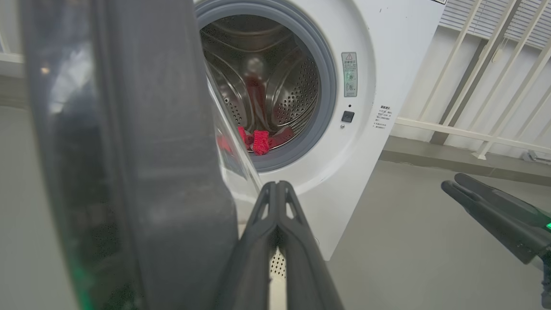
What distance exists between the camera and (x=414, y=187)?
4.306 ft

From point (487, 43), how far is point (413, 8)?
4.219 ft

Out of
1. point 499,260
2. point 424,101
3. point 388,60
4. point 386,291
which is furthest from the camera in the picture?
point 424,101

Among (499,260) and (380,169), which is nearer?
(499,260)

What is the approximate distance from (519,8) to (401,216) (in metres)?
1.171

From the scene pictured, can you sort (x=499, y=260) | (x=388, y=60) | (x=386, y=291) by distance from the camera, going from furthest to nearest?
1. (x=499, y=260)
2. (x=386, y=291)
3. (x=388, y=60)

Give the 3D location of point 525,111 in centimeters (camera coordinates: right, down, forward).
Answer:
(148.2, -26.3, 133.3)

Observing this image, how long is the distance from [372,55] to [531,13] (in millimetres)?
1413

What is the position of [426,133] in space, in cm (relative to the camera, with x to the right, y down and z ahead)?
(96.5, -13.5, 149.0)

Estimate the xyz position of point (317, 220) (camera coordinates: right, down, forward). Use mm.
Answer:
(102, 160, 566)

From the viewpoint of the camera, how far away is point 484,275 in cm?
86.8

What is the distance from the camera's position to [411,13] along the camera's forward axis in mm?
344

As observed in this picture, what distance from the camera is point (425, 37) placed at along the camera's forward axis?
0.357 meters

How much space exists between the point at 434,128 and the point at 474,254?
75.7 cm

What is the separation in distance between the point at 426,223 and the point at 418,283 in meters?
0.392

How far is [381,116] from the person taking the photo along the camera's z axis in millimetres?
436

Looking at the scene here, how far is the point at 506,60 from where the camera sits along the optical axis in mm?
1221

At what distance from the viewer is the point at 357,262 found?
30.08 inches

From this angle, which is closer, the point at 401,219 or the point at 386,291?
the point at 386,291

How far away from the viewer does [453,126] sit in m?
1.434

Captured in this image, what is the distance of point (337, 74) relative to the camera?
1.387 feet

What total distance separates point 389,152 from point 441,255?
2.204ft

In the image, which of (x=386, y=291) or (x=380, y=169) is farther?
(x=380, y=169)
